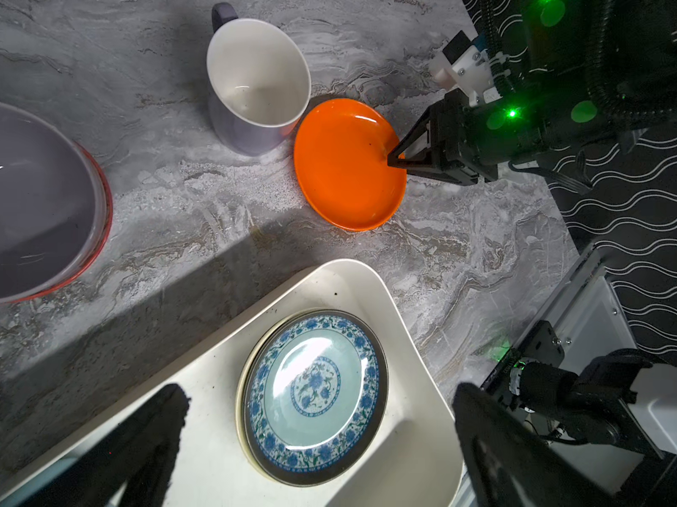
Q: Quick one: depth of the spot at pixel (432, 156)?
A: ~298 millimetres
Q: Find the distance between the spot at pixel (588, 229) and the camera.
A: ~567 millimetres
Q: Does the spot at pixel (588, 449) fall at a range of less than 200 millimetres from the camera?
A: no
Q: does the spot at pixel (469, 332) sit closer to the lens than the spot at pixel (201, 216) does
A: no
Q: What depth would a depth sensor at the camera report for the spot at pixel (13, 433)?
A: ~214 millimetres
